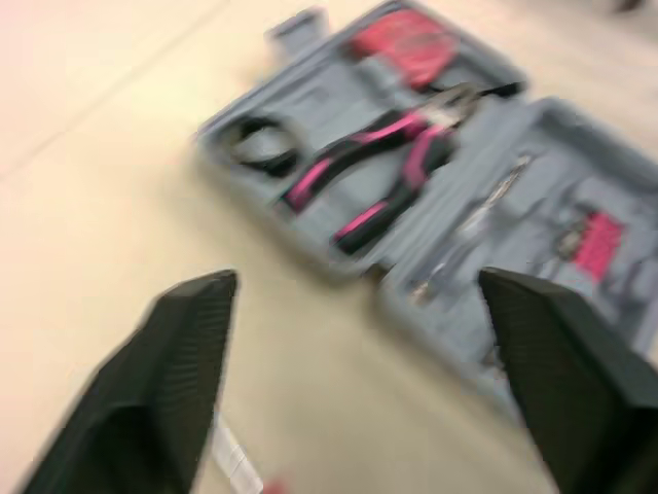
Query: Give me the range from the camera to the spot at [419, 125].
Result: around 26 centimetres
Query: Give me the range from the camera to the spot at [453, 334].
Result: around 20 centimetres
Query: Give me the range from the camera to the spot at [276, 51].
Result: around 30 centimetres
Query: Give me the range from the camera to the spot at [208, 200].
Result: around 24 centimetres
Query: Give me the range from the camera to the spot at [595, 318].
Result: around 7 centimetres
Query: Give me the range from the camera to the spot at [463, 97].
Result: around 28 centimetres
